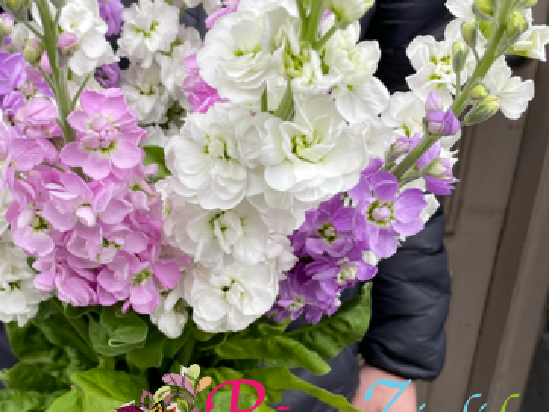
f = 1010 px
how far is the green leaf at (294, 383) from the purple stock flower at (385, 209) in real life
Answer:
14.5cm
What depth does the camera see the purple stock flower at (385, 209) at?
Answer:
55.9cm
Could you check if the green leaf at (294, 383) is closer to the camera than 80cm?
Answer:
yes
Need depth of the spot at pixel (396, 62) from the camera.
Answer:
91.4cm
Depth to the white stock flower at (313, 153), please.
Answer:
49.8cm
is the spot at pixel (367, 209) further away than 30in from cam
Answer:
no
